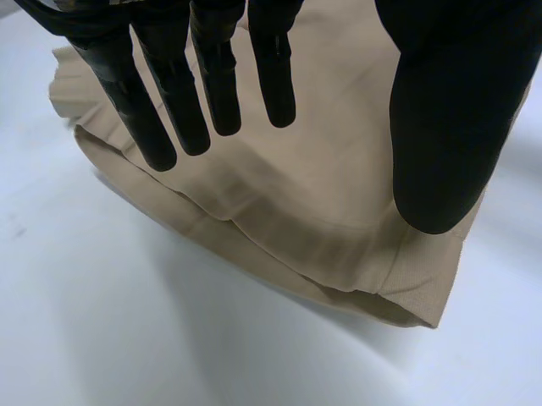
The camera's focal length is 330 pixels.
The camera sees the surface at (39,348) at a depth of 214 mm.
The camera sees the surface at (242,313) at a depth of 221 mm.
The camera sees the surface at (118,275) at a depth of 240 mm.
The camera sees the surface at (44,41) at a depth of 468 mm.
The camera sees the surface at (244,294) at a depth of 228 mm.
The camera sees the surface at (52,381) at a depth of 202 mm.
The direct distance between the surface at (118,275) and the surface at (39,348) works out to 64 mm.
